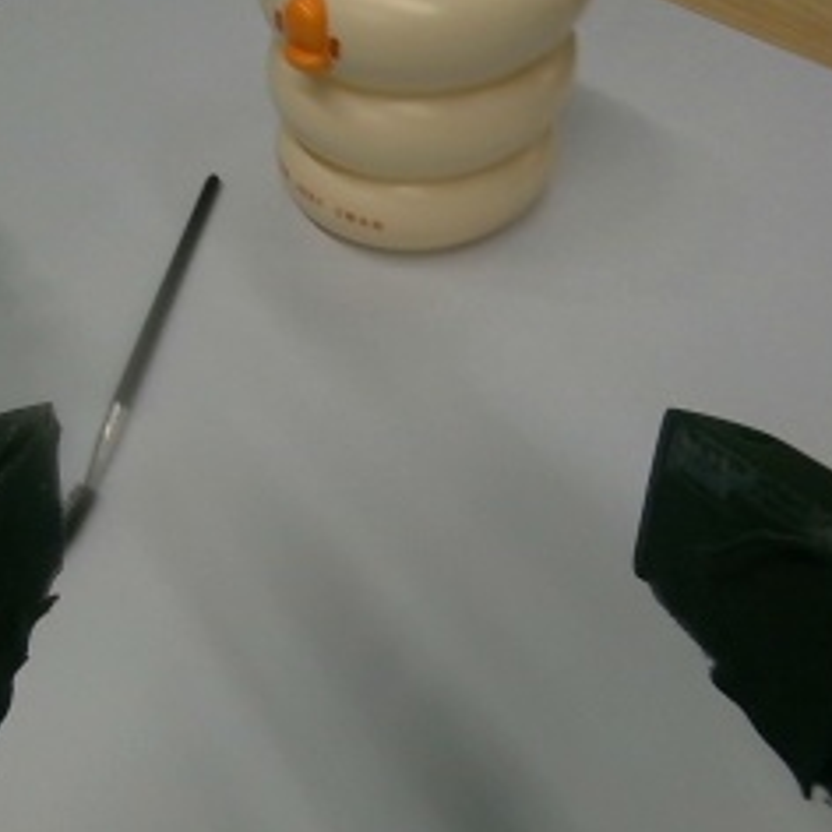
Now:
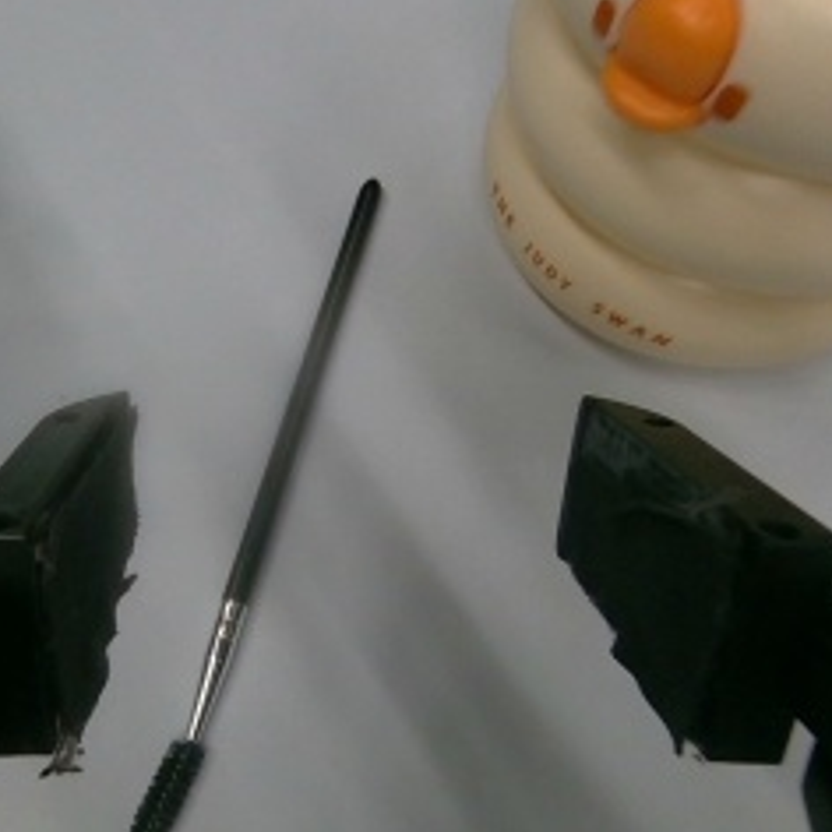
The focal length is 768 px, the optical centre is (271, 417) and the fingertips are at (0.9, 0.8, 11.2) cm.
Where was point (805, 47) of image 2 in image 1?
[354, 14]
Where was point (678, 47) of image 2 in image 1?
[306, 25]
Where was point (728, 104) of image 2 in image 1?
[333, 48]
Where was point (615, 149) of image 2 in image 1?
[311, 99]
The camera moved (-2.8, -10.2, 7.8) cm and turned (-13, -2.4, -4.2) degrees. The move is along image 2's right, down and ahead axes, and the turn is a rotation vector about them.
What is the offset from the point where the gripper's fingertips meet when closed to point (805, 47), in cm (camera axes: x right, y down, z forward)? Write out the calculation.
Match in image 1: (354, 14)
Lens distortion: small
Without the rotation = (354, 14) rotated by (13, 2.4, 4.2) degrees = (445, -237)
Disparity in x = 445 − 805 = -360 px
Pixels from centre = 445 − 271 = 174 px
Depth = (focal length × move right − pixels from centre × move ahead) ÷ disparity = (768 × (-2.8) − 174 × 7.8) ÷ (-360) = (-2150.4 − 1357.2) ÷ (-360) = -3507.6 ÷ (-360) = 9.7 cm
Right of the camera ≈ 6.9 cm
Down from the camera ≈ -4.8 cm
Offset = (right, down, depth) − fingertips = (6.9, -4.8, 9.7) − (0.9, 0.8, 11.2) = (6.0, -5.6, -1.5) cm
Would closing now pinch that exact spot? no
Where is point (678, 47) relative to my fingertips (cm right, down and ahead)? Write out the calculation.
Match in image 1: (306, 25)
Lens distortion: small
Without the rotation = (306, 25) rotated by (13, 2.4, 4.2) degrees = (387, -225)
Disparity in x = 387 − 678 = -291 px
Pixels from centre = 387 − 271 = 116 px
Depth = (focal length × move right − pixels from centre × move ahead) ÷ disparity = (768 × (-2.8) − 116 × 7.8) ÷ (-291) = (-2150.4 − 904.8) ÷ (-291) = -3055.2 ÷ (-291) = 10.5 cm
Right of the camera = (x − centre x) × depth ÷ focal length = (678 − 271) × 10.5 ÷ 768 = 5.6 cm
Down from the camera = (y − centre y) × depth ÷ focal length = (47 − 417) × 10.5 ÷ 768 = -5.1 cm
Offset = (right, down, depth) − fingertips = (5.6, -5.1, 10.5) − (0.9, 0.8, 11.2) = (4.7, -5.9, -0.7) cm
Would closing now pinch that exact spot? no
